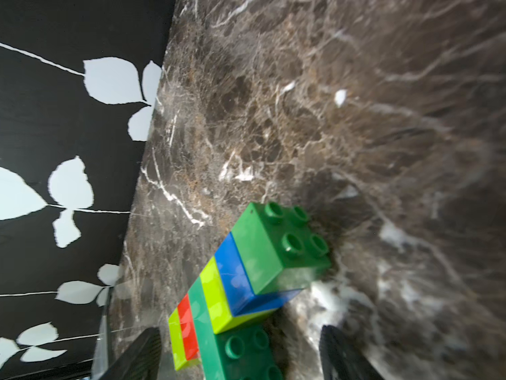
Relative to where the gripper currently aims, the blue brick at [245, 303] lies 3 mm right and 10 mm up.
